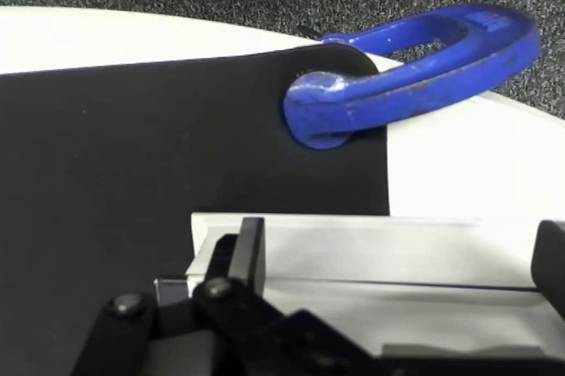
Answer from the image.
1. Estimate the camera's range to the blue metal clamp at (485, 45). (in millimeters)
165
